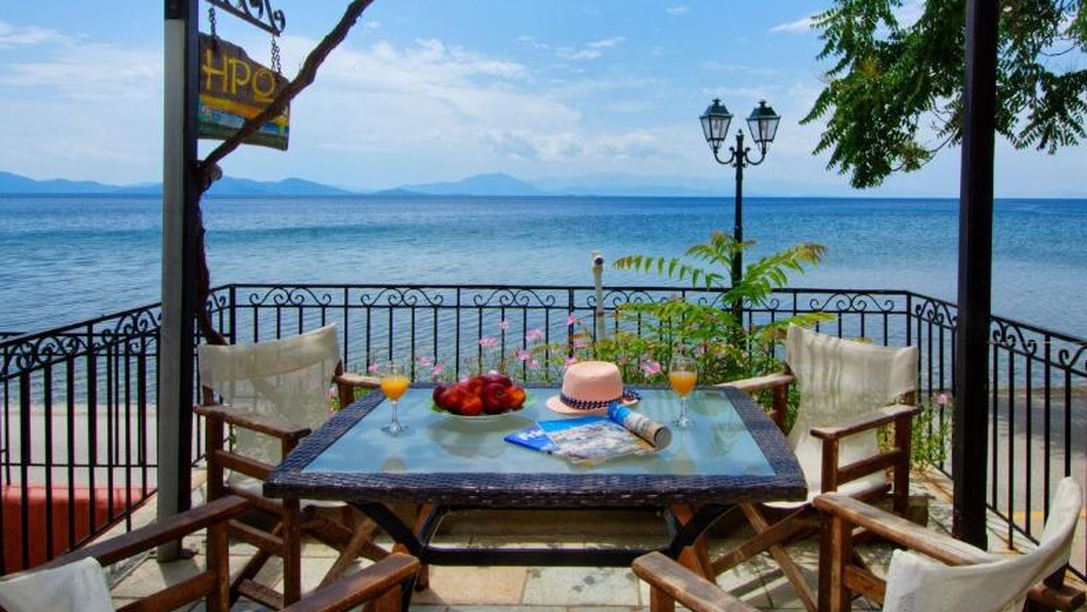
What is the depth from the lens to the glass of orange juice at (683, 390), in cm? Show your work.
Edge pixels: (675, 362), (688, 425)
Actual size across the view ≈ 21.7 cm
Size in the image = √((688 − 675)² + (425 − 362)²) = 64 px
Focal length ≈ 710 px
Depth = focal length × actual size / size in the image = 710 × 21.7 / 64 = 240.7 cm
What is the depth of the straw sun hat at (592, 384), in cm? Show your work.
Edge pixels: (546, 402), (638, 397)
Actual size across the view ≈ 32.0 cm
Size in the image = √((638 − 546)² + (402 − 397)²) = 92 px
Depth = focal length × actual size / size in the image = 710 × 32.0 / 92 = 247.0 cm
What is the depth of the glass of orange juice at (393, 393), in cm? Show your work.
Edge pixels: (394, 362), (394, 434)
Actual size across the view ≈ 24.1 cm
Size in the image = 434 − 362 = 72 px
Depth = focal length × actual size / size in the image = 710 × 24.1 / 72 = 237.7 cm
